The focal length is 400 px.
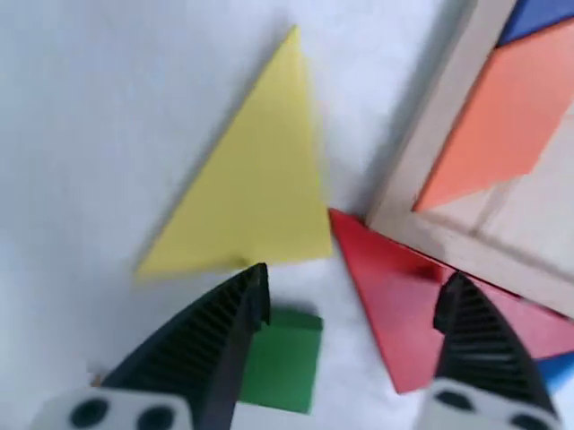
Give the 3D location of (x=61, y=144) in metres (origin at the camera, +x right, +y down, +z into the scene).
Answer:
(-0.075, -0.023, 0.129)

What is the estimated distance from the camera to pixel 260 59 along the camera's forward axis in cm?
11.7

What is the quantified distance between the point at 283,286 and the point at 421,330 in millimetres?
48

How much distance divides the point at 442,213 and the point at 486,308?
3.4cm

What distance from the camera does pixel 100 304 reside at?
0.15 metres

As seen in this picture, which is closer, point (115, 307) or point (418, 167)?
point (418, 167)

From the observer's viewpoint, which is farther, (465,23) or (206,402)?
(465,23)

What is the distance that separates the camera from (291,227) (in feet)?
0.42

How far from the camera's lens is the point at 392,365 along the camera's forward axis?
0.458 feet

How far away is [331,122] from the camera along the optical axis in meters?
0.12

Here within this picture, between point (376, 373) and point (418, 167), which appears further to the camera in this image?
point (376, 373)

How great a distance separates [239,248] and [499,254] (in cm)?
8.1

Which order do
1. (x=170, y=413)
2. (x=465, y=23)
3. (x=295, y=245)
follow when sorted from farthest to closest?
(x=295, y=245) → (x=465, y=23) → (x=170, y=413)

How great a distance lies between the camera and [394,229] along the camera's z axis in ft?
0.41

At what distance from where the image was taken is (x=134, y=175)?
0.13m

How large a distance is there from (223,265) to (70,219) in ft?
0.18

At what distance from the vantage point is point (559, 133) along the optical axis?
0.12 meters

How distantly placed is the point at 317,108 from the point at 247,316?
6.3 cm

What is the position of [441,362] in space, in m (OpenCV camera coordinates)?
(0.031, 0.031, 0.087)

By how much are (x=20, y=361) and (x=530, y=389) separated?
0.18 metres

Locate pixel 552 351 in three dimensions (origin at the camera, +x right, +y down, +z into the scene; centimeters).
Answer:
(8.2, 4.4, 13.0)

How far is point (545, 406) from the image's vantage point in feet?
0.24

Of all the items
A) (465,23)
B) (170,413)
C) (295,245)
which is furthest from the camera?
(295,245)
